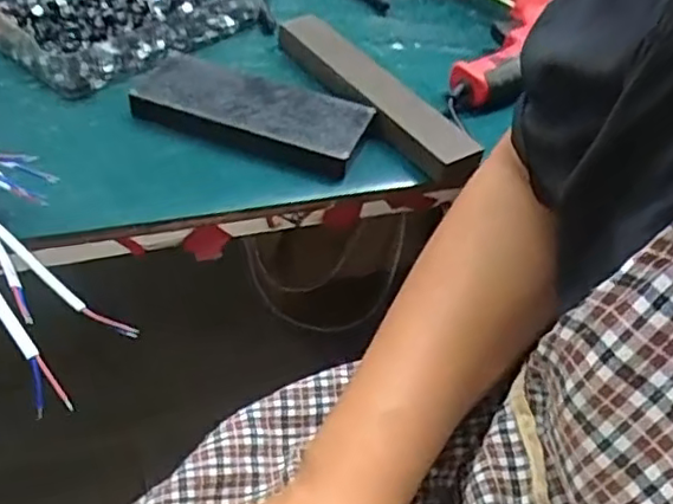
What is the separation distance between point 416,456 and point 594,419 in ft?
0.389

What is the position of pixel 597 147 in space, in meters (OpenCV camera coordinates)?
(0.094, -0.037, 0.259)

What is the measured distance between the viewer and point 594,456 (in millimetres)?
217

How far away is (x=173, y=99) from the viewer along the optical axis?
0.453 meters

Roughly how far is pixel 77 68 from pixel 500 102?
0.288 metres

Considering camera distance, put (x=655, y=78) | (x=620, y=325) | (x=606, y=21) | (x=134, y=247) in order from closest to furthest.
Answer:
(x=620, y=325), (x=655, y=78), (x=606, y=21), (x=134, y=247)

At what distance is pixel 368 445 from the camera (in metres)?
0.316

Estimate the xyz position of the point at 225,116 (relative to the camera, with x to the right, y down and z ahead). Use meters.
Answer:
(-0.071, -0.085, 0.450)

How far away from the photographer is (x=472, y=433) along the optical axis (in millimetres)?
361

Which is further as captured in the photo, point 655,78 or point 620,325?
point 655,78

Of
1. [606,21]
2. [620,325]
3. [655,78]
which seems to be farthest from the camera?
[606,21]

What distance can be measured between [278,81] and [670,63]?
0.991 ft

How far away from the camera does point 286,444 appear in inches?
16.61

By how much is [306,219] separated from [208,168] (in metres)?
0.070

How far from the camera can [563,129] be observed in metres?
0.319

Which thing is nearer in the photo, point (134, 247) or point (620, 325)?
point (620, 325)

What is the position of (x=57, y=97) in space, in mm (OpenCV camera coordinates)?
(-184, -101, 466)

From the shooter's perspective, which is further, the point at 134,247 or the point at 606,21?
the point at 134,247

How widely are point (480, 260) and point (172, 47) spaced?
0.927 ft

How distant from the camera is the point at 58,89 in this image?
470 millimetres

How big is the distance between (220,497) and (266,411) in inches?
2.44

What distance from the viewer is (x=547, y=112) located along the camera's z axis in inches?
12.95

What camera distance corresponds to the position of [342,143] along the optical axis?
43.6cm
